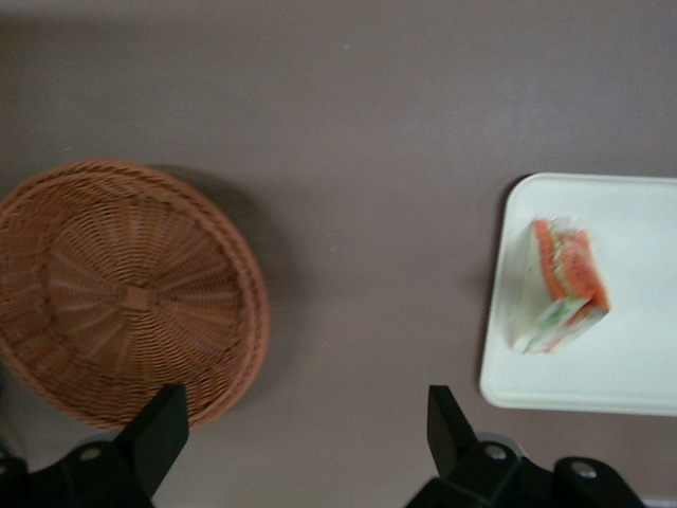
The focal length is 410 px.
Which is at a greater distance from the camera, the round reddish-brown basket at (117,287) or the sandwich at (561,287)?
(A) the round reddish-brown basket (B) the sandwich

(A) the round reddish-brown basket

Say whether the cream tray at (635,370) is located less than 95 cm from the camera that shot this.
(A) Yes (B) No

(A) Yes

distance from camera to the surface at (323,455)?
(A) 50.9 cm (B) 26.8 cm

(A) 50.9 cm

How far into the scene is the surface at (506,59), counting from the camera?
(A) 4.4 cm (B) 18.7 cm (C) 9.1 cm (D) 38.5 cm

(D) 38.5 cm

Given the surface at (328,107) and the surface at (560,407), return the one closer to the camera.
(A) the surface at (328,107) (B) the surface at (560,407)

(A) the surface at (328,107)

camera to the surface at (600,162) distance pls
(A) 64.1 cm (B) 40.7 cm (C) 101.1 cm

(B) 40.7 cm

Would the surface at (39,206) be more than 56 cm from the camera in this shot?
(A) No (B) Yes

(A) No

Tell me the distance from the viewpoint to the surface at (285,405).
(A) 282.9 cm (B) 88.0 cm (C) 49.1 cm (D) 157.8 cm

(C) 49.1 cm

